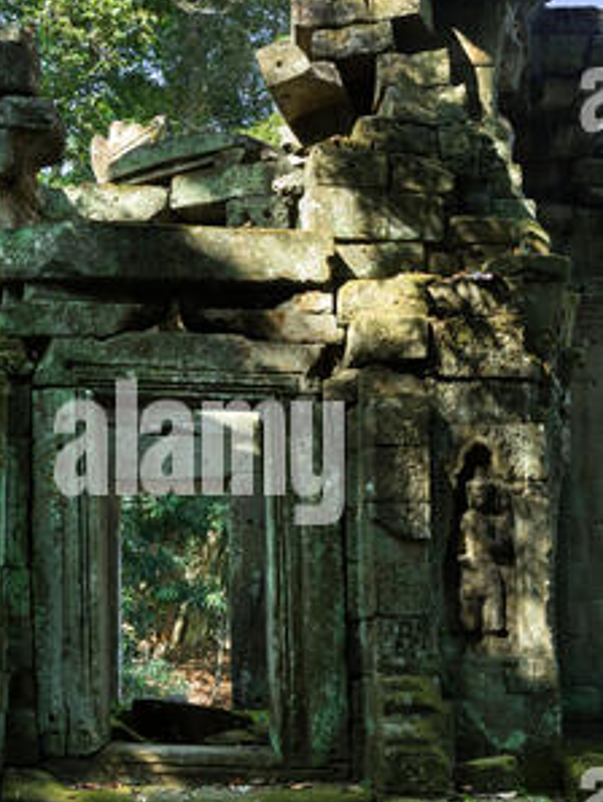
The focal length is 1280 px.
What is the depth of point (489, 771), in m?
7.051
